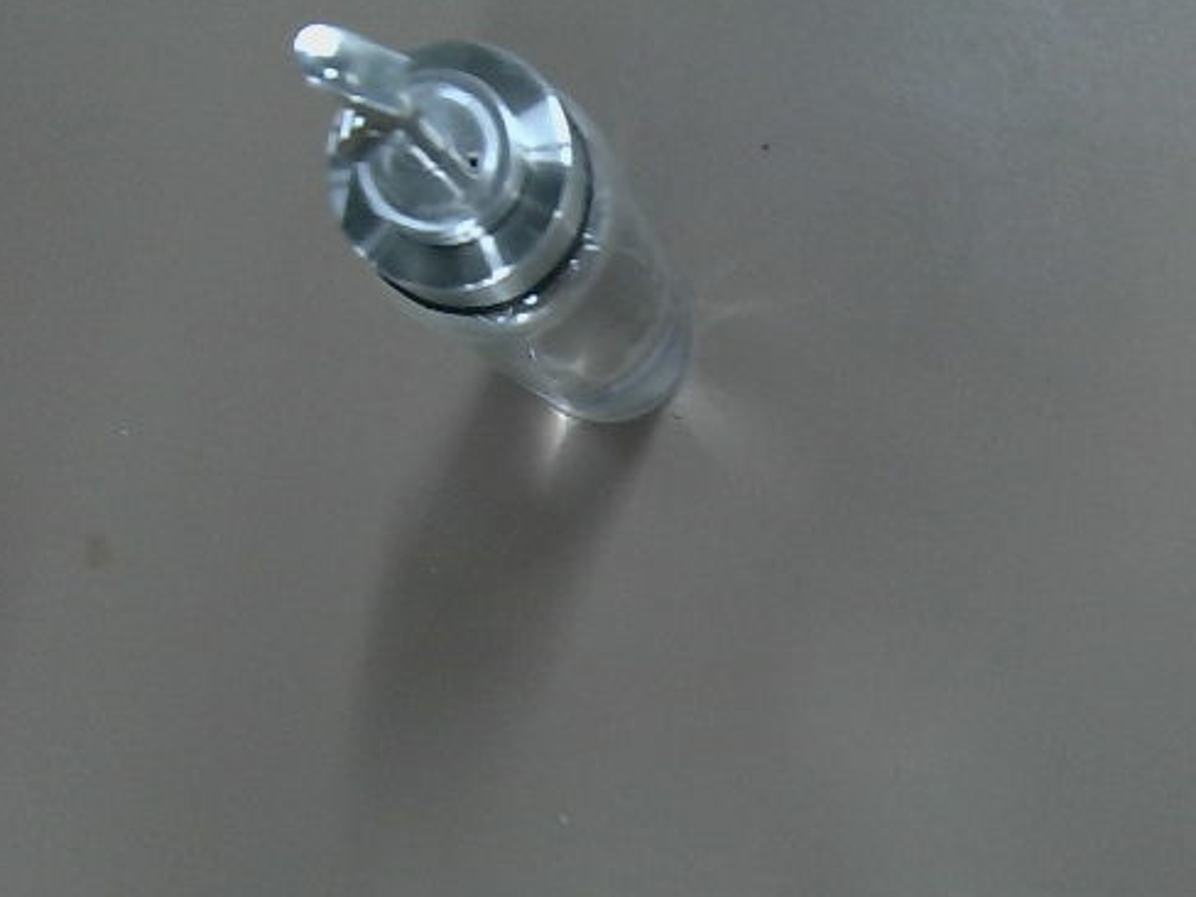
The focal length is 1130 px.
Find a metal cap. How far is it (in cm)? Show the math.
Location: (457, 150)
Endpoints: (427, 48), (489, 305)
Size in the image = √((489 − 427)² + (305 − 48)²) = 264 px
Physical size ≈ 4.9 cm
Depth = focal length × physical size ÷ size in the image = 1130 × 4.9 ÷ 264 = 21.0 cm
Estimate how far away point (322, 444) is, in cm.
39.0
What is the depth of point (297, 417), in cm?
39.1
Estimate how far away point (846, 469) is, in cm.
37.4
